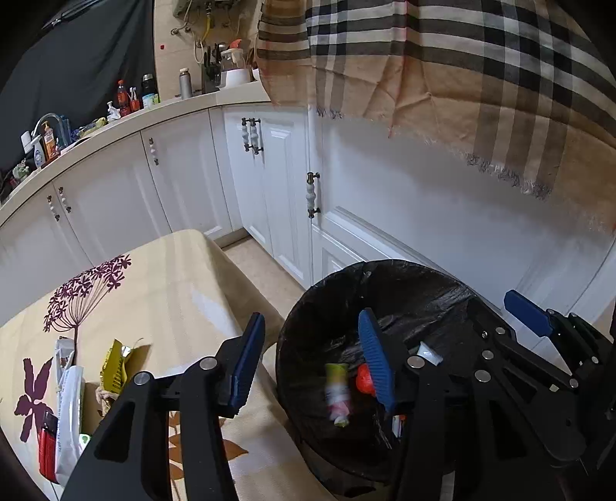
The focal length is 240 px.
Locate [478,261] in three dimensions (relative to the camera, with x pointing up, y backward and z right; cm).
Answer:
(-0.4, -28.9, 25.0)

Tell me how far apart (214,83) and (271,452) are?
4.514 feet

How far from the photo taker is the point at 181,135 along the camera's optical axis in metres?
0.744

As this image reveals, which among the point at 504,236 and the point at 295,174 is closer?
the point at 504,236

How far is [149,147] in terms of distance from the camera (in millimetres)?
679

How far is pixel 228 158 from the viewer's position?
0.931 metres

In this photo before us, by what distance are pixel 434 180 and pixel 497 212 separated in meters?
0.105

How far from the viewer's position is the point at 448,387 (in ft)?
0.209

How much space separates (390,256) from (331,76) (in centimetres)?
34.1

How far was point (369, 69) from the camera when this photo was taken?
0.738 ft

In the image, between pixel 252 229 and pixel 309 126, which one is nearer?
pixel 309 126

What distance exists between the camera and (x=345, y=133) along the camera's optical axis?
392mm

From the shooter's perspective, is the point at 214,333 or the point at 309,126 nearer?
the point at 214,333

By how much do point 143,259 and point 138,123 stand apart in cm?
75.9

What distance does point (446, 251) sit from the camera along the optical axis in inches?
13.14

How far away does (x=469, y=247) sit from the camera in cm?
29.4

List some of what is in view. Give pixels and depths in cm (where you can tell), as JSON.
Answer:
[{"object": "yellow wrapper", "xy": [115, 365]}, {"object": "bin", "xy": [404, 292], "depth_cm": 31.7}, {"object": "white packet", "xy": [69, 416]}, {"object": "tabletop", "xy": [173, 278], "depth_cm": 19.8}]

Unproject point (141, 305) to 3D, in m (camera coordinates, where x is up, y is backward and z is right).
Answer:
(-0.042, -0.173, -0.155)
